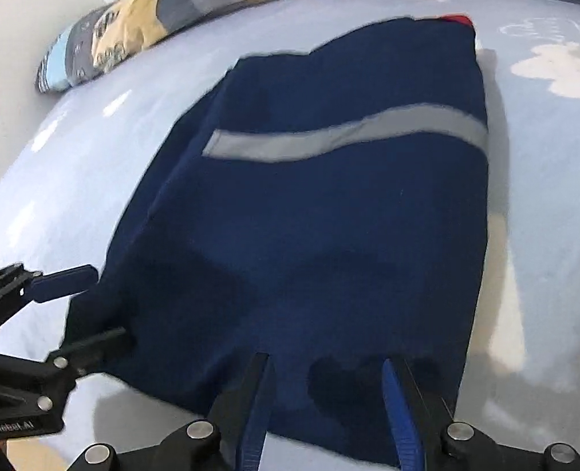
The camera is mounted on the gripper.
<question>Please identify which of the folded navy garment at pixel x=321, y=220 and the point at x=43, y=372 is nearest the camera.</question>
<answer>The point at x=43, y=372</answer>
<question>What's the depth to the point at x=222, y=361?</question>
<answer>173 millimetres</answer>
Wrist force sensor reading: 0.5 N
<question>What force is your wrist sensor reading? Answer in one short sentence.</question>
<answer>My wrist force sensor reads 0.5 N.</answer>
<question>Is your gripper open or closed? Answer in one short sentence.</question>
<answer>My gripper is open.</answer>
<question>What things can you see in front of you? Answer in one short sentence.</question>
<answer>I can see a navy cloth with a grey stripe, a pale patterned sheet under it, a striped multicoloured fabric item at the top left, and parts of my black gripper.</answer>
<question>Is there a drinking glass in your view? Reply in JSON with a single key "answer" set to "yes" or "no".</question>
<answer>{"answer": "no"}</answer>
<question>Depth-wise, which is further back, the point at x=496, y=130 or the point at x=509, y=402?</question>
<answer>The point at x=496, y=130</answer>
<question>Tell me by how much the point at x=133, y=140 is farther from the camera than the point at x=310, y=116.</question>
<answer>214 millimetres</answer>
